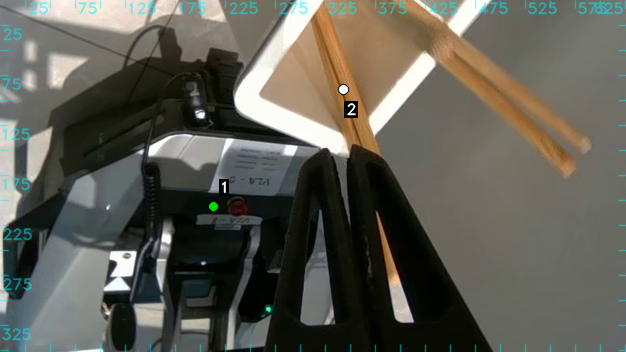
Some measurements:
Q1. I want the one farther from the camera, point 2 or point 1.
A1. point 1

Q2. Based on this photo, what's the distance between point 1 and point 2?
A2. 0.52 m

